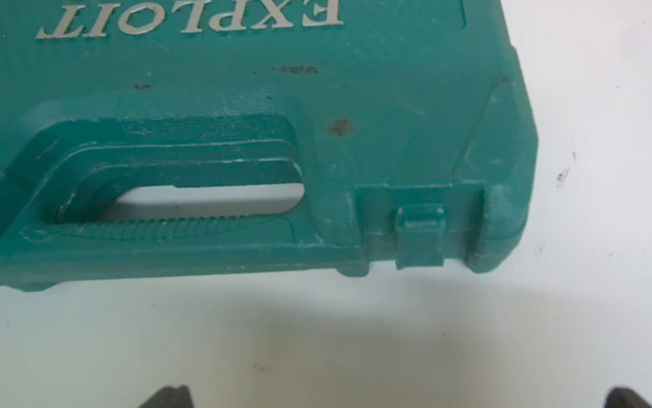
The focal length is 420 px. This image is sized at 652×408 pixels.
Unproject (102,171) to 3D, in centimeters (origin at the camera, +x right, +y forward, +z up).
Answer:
(-8.0, 17.1, 1.2)

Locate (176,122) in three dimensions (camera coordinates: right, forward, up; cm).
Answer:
(-4.8, 15.0, 2.6)

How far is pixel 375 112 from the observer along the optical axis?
0.13 m

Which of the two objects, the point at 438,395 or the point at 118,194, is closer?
the point at 438,395

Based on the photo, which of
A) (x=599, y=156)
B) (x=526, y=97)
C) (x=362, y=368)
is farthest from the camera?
(x=599, y=156)

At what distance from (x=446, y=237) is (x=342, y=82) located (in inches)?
2.32

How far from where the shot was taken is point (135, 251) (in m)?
0.14

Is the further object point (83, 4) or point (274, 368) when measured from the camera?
point (83, 4)

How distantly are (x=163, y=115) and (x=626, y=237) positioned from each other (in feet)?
0.58

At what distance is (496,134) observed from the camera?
11.9 centimetres

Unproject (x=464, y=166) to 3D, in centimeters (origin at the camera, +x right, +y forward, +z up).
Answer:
(4.1, 11.6, 1.0)

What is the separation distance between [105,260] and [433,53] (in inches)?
4.92

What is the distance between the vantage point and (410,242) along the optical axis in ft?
0.43

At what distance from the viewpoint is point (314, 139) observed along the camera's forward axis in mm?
130

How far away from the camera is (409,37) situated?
145mm

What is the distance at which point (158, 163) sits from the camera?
0.548 feet

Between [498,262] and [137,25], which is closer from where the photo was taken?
[498,262]

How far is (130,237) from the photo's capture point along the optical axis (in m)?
0.15

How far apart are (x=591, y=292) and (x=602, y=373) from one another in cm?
2.6

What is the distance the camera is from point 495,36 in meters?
0.14

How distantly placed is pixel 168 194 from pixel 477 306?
135mm

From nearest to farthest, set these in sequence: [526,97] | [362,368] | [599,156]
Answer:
1. [526,97]
2. [362,368]
3. [599,156]

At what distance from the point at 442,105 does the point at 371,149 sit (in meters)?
0.03
